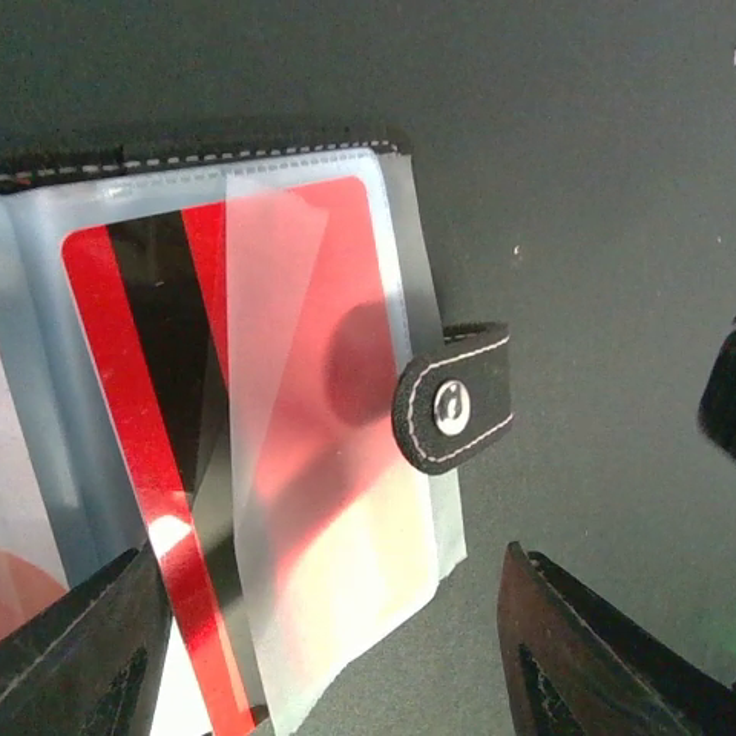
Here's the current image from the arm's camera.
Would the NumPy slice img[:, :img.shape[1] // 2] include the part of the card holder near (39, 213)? Yes
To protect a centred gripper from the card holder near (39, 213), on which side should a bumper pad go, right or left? Left
